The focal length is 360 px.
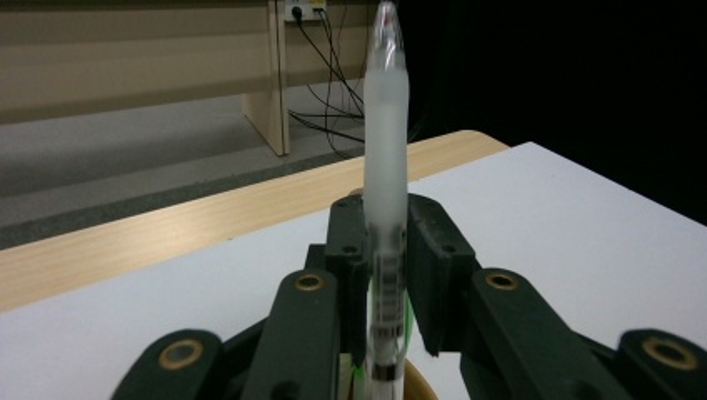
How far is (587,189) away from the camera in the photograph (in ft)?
1.28

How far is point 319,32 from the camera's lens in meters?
1.52

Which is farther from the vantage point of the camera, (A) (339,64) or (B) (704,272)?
(A) (339,64)

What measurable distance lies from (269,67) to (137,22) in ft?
1.58

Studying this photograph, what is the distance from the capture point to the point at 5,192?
4.637 ft

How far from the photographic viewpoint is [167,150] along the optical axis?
1.75 meters

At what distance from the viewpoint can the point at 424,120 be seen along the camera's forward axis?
1.32 metres

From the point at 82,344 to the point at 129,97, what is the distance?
1321 mm

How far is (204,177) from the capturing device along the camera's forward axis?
1593mm

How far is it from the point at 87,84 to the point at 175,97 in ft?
0.89

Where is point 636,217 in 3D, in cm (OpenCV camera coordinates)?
(27.9, 1.7, 35.5)

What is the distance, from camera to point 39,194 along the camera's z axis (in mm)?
1427

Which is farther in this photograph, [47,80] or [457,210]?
[47,80]

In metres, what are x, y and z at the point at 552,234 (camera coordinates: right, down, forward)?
(0.182, 0.031, 0.328)

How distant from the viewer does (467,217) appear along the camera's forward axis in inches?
13.42

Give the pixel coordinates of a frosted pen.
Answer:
(384, 167)

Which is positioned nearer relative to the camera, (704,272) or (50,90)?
(704,272)

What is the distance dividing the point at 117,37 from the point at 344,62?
2.881ft
